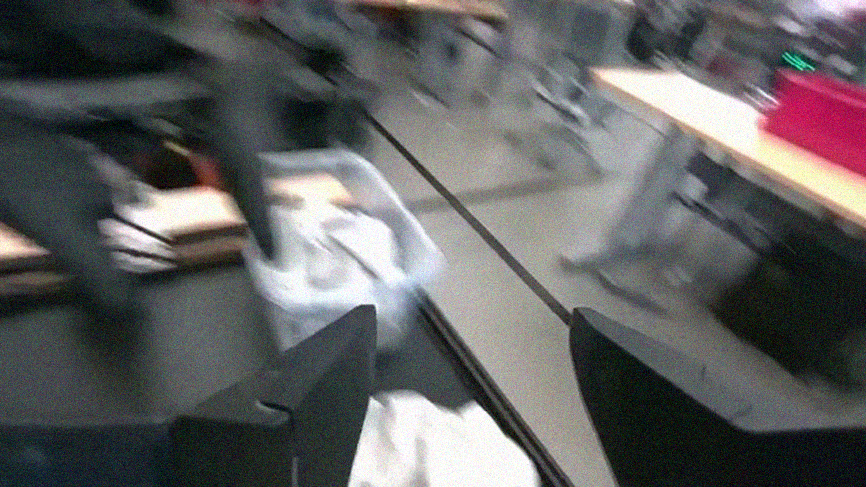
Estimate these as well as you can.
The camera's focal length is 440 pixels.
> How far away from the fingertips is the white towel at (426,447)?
13.9 inches
